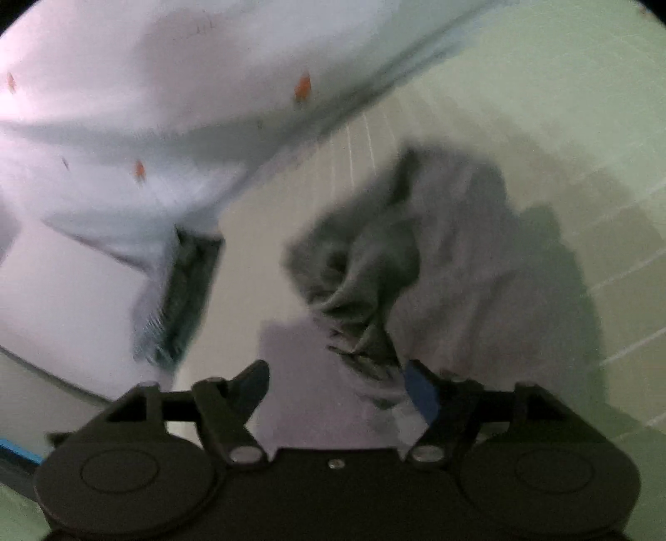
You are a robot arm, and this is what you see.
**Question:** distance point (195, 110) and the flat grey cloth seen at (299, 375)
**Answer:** 532 millimetres.

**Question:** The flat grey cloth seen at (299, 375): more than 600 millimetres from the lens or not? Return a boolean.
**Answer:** False

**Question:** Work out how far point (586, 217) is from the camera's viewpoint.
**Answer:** 159 millimetres.

